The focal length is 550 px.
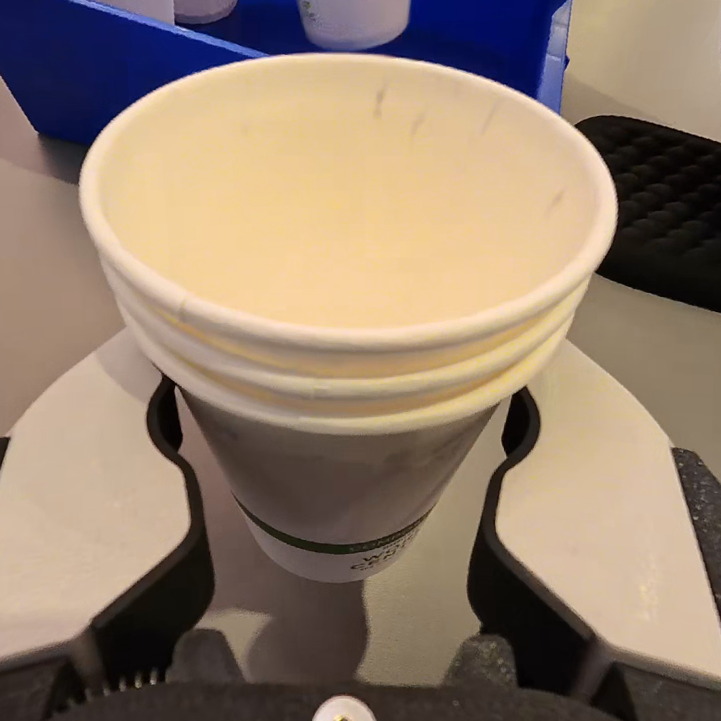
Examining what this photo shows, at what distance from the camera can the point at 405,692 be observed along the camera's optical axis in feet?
0.17

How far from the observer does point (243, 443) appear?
0.09 metres

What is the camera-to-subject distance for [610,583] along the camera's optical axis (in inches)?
2.69

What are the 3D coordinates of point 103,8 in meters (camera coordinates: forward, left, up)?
(0.211, 0.102, 0.139)

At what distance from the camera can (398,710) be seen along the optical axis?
0.05 meters

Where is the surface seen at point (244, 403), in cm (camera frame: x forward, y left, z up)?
(7.8, 1.7, -0.6)

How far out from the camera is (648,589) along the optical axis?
0.224 ft

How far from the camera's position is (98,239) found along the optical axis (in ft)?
0.24

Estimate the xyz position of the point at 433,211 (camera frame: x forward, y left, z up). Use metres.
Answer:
(0.127, -0.016, 0.035)

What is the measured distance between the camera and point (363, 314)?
14.0 cm

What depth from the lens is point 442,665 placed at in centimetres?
23.1

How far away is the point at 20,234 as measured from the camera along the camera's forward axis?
0.909 ft
